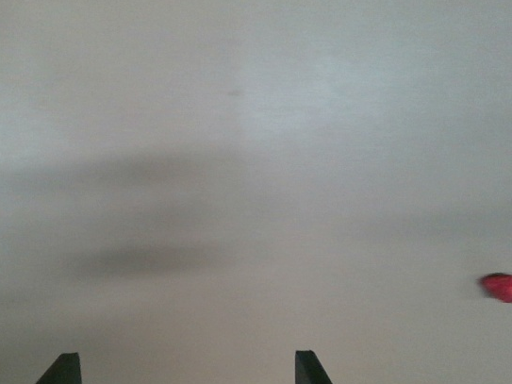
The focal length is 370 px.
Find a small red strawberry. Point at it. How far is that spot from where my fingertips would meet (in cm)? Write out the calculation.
Where the fingertips would meet: pixel (188, 357), depth ≈ 16.4 cm
Small red strawberry: pixel (498, 283), depth ≈ 39.4 cm
Ahead = object depth - fingertip depth = 39.4 - 16.4 = 23.0 cm
Right of the fingertips ≈ 32.2 cm
Down from the fingertips ≈ 0.5 cm
Distance = sqrt(ahead^2 + right^2 + down^2) = sqrt(23.0^2 + 32.2^2 + 0.5^2) = 39.6 cm
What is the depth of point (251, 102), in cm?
36.8
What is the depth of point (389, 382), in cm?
44.1
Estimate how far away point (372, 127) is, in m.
0.370
